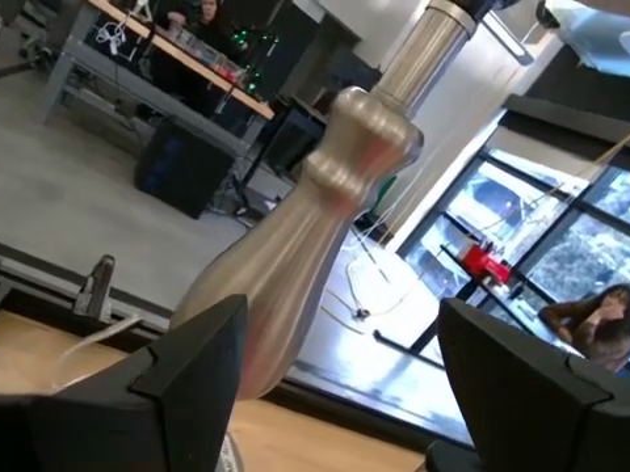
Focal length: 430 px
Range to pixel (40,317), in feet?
0.9 ft
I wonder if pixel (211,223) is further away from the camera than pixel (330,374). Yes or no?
Yes
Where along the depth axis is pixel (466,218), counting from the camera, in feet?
16.3 ft
